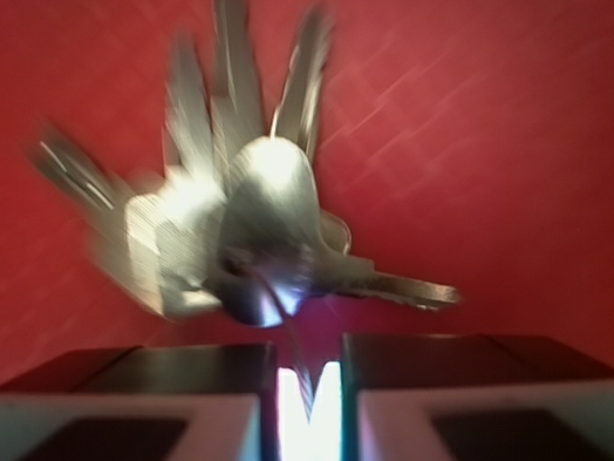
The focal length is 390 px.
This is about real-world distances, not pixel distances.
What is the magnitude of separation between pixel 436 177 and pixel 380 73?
2.9cm

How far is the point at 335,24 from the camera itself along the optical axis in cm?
9.0

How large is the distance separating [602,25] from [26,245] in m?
0.160

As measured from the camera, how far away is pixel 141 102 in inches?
3.66

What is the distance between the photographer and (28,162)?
0.097 meters

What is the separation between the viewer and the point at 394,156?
94 mm

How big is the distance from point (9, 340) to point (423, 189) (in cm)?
12.3

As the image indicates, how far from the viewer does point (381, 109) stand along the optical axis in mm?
93

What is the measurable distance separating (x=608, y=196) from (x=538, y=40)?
43mm

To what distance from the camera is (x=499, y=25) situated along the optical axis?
9.0 cm

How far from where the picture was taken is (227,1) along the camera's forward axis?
0.294ft

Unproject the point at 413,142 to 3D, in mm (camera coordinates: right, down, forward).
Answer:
(26, -21, 94)

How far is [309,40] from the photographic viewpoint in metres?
0.090

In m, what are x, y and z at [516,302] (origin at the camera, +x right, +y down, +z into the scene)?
(0.054, 0.018, 0.099)

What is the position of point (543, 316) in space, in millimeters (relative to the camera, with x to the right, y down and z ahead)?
(62, 22, 100)

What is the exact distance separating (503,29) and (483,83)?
14mm

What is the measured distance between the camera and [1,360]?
10.6cm

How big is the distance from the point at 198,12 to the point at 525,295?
0.355 ft
